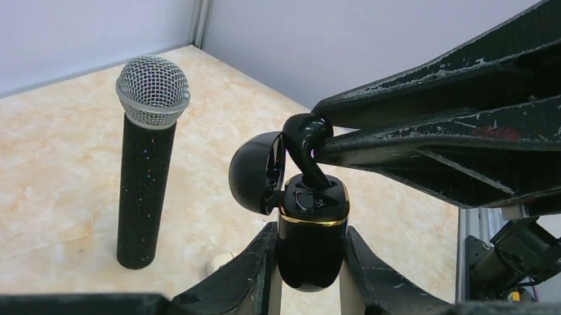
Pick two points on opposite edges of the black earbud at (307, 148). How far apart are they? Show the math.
Actual size ≈ 2.6 cm
Endpoints: (307, 113), (307, 184)
Apparent size = 184 - 113 = 71 px
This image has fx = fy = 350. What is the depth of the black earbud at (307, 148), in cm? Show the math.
Depth = focal length × actual size / apparent size = 350 × 2.6 / 71 = 12.8 cm
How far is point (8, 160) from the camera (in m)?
0.42
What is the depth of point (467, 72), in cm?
11.3
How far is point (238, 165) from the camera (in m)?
0.10
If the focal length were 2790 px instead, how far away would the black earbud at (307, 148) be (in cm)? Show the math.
Depth = focal length × actual size / apparent size = 2790 × 2.6 / 71 = 102.2 cm
